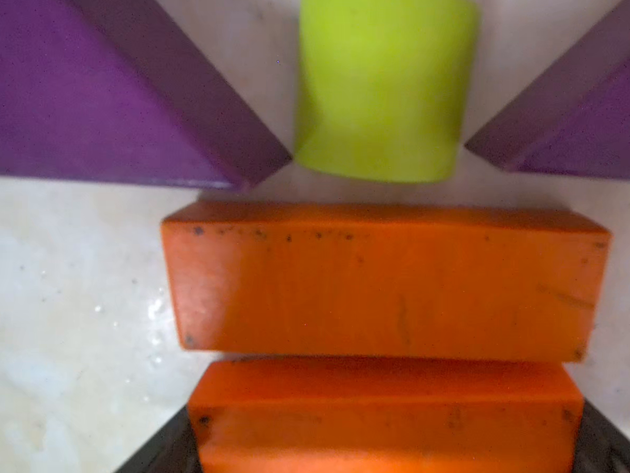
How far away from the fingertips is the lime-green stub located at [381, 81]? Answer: About 80 mm.
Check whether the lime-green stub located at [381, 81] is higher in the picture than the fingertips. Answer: Yes.
